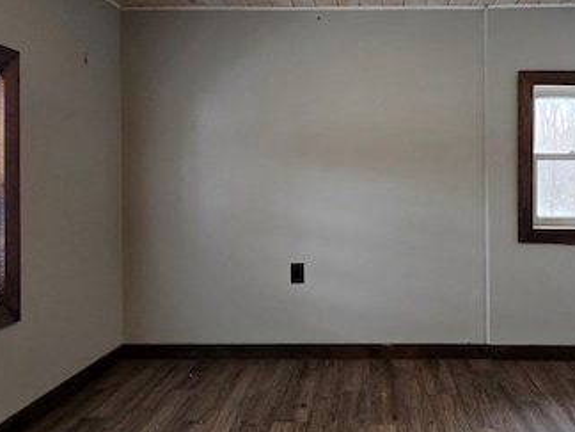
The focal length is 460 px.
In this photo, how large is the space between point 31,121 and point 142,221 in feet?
3.18

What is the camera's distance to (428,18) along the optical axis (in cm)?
282

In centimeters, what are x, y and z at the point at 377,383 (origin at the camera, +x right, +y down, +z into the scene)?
(55, 97, 274)

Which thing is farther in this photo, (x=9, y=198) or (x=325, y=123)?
(x=325, y=123)

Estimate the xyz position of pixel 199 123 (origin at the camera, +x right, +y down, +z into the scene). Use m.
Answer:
(-0.55, -0.63, 3.12)

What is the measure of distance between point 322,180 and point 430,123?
811 mm

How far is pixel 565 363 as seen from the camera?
9.19ft

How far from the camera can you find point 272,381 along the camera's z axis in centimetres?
287

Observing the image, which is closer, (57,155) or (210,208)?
(57,155)

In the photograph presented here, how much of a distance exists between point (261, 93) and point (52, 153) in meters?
1.23

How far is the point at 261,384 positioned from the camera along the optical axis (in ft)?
9.30

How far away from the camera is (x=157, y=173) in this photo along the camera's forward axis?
3203 mm

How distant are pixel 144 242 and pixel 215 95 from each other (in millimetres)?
1086

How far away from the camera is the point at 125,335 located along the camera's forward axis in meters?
3.32

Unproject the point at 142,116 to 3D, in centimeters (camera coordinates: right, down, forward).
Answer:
(-92, -68, 318)

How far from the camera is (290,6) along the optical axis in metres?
2.91

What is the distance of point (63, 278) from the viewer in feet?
8.97

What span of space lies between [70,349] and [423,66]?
2.68m

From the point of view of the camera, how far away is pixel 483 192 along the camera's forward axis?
9.37ft

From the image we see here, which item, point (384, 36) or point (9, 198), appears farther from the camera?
point (384, 36)

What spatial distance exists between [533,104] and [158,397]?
287 cm
